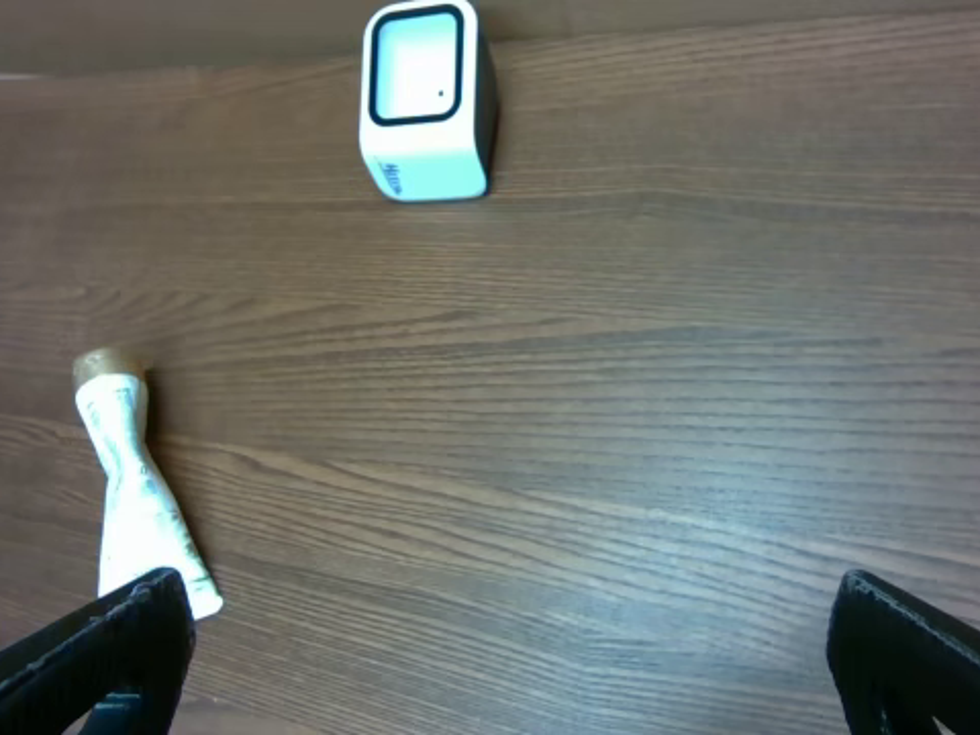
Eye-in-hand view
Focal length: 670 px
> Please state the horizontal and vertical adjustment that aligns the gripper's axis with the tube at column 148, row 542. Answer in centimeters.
left: 24.0 centimeters and down: 21.8 centimeters
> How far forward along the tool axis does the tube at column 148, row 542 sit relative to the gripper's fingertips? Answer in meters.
0.275 meters
